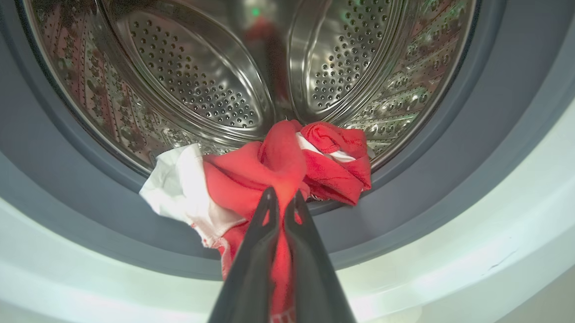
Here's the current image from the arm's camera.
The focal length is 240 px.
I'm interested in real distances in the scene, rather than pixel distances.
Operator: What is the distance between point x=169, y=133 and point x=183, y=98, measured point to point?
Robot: 8.1 centimeters
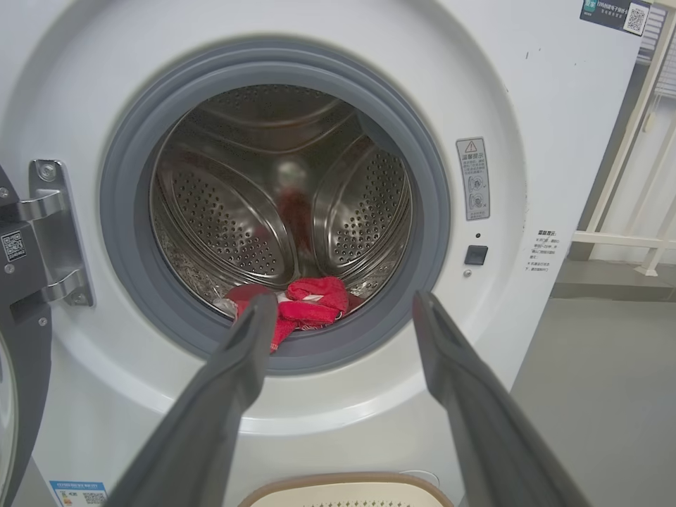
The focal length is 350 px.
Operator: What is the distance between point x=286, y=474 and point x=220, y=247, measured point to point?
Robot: 44.8 centimeters
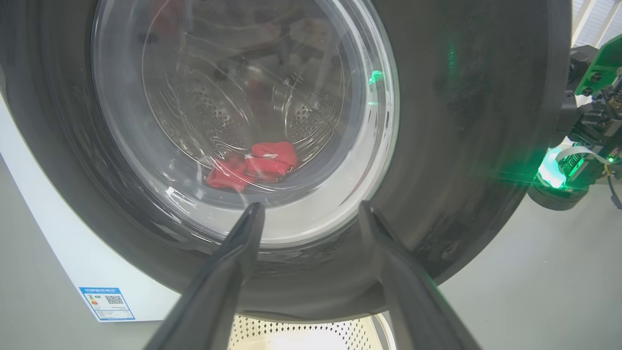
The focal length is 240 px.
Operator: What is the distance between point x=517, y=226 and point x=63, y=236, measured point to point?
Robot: 143.5 centimeters
